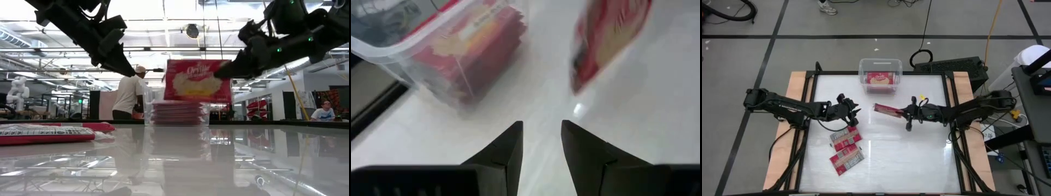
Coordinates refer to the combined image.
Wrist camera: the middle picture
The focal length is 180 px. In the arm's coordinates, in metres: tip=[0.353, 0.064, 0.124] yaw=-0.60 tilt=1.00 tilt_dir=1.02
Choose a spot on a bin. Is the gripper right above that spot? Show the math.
Bin: pixel (449, 60)
Where the gripper would land: (544, 182)
Gap right in the picture ≈ -0.100 m
Gap up in the picture ≈ 0.105 m
Picture right, in the arm's axes = (cos(yaw), sin(yaw)) = (cos(-0.60), sin(-0.60)) = (0.825, -0.565)
Picture up, in the arm's axes = (-sin(yaw), cos(yaw)) = (0.565, 0.825)
Move = gap right * picture right + gap up * picture up = -0.100 * (0.825, -0.565) + 0.105 * (0.565, 0.825) = (-0.023, 0.143) m
Goal = tip + move = (0.353, 0.064) + (-0.023, 0.143) = (0.330, 0.207) m
Distance to move = sqrt((-0.023)^2 + 0.143^2) = 0.145 m
Lined up (within 0.02 m)? 0.145 >= 0.02, so no
